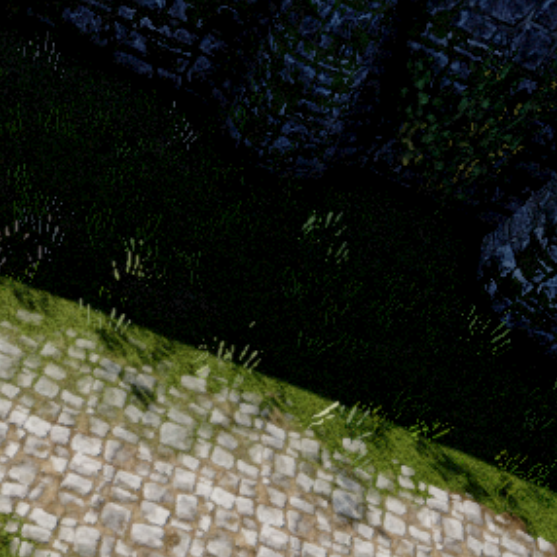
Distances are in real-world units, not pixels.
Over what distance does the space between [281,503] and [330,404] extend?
223 cm

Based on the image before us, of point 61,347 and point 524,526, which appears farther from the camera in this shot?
point 524,526

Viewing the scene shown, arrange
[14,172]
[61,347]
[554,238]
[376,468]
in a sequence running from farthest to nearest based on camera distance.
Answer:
1. [554,238]
2. [14,172]
3. [376,468]
4. [61,347]

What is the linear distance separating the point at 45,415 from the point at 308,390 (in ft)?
14.5

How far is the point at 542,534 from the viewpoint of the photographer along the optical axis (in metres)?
10.3

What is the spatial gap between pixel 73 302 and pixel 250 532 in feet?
15.1

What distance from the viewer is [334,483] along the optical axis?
940 centimetres

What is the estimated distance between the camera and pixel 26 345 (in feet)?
28.9

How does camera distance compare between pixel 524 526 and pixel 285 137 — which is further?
pixel 285 137

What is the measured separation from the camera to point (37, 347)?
8.86m

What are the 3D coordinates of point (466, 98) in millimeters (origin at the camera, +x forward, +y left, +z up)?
(15851, -3925, 3741)

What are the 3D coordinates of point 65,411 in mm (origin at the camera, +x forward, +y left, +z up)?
(8265, 3011, -1881)

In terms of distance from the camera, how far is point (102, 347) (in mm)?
9408

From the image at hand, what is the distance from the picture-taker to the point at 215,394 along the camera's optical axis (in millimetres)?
9685

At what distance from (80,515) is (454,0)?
41.9 ft

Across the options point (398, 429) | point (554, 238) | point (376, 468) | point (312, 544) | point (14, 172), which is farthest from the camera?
point (554, 238)

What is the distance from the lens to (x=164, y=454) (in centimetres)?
847

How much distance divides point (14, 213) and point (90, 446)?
15.3 ft

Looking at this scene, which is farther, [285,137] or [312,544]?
[285,137]

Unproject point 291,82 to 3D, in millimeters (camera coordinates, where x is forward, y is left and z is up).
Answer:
(14215, -97, 3888)

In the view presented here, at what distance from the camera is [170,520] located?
771 centimetres

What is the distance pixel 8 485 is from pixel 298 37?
35.0 ft

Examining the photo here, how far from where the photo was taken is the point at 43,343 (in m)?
8.96
